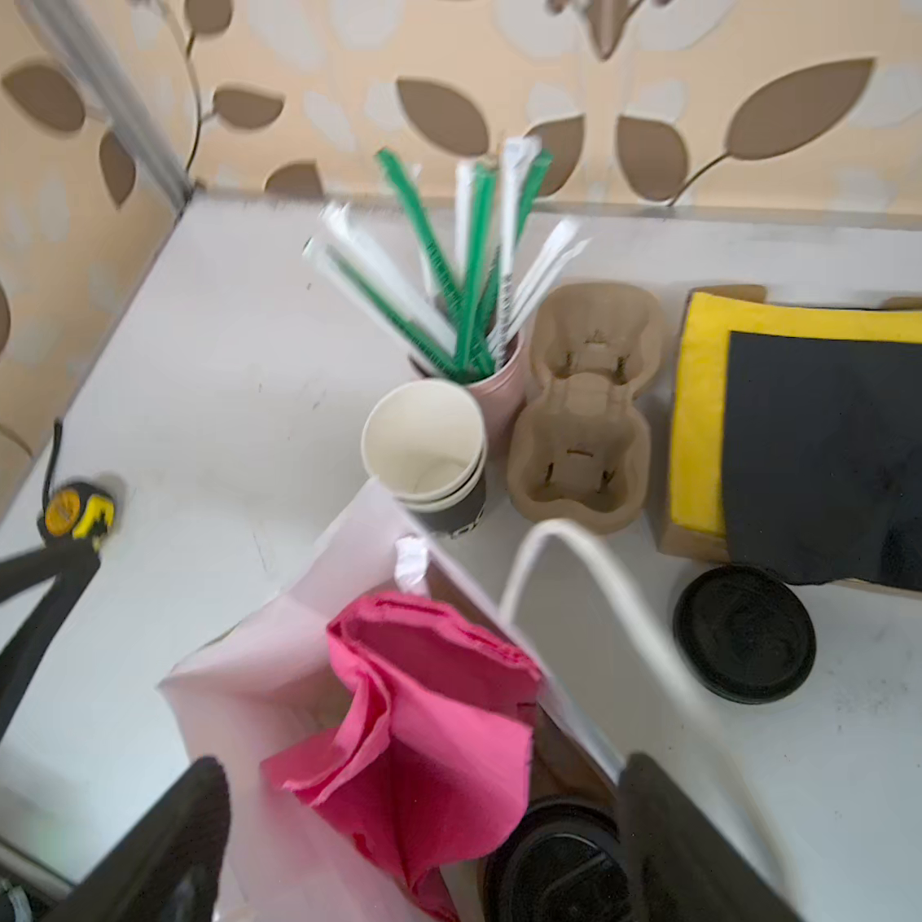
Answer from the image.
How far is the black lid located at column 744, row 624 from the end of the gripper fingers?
~366 mm

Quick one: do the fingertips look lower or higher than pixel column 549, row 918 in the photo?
higher

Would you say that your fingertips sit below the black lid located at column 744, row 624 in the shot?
yes

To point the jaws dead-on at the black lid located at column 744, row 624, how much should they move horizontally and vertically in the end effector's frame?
right by 225 mm and down by 172 mm

